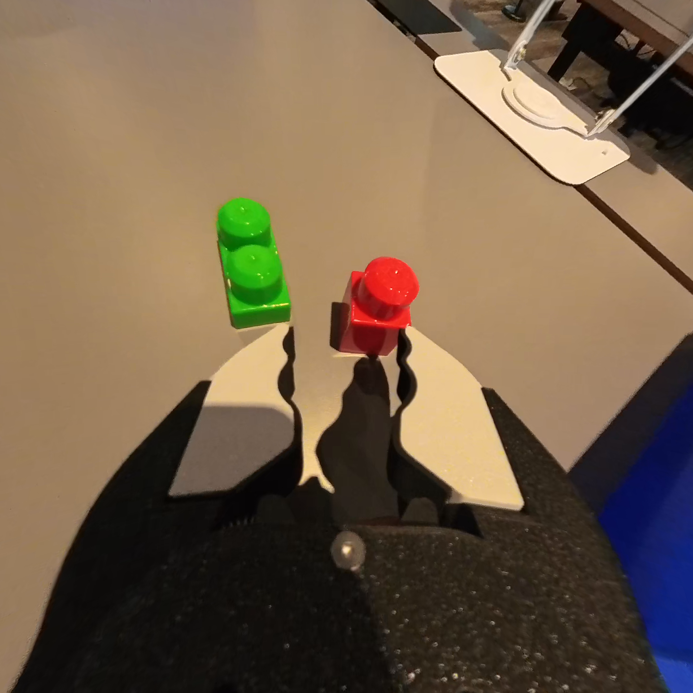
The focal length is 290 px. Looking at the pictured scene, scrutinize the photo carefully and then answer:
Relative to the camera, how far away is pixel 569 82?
2450 mm

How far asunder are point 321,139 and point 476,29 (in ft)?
1.258

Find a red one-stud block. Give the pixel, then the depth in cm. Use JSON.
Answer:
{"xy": [376, 318], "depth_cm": 14.2}

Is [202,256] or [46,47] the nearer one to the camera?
[202,256]

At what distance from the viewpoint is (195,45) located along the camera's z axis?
0.873 ft

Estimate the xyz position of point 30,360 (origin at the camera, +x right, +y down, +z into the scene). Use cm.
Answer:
(-15.2, 0.7, 13.9)

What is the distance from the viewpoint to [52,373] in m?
0.139

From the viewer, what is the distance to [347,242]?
0.211 meters

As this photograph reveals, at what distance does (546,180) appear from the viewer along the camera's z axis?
296 millimetres

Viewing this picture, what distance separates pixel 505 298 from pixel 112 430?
25.6cm

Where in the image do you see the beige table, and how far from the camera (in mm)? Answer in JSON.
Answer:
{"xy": [150, 112], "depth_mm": 221}

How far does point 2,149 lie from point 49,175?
35 mm

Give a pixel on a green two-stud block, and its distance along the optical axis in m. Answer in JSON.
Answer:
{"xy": [253, 266], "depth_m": 0.140}

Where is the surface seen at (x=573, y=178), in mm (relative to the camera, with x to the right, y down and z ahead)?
(236, -174, 302)

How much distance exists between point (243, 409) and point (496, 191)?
30.3 cm

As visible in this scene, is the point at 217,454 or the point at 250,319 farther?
the point at 250,319

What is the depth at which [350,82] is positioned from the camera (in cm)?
29.5

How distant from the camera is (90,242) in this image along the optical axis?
0.169 m

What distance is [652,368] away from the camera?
22.2 cm

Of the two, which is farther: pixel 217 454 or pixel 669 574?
pixel 669 574
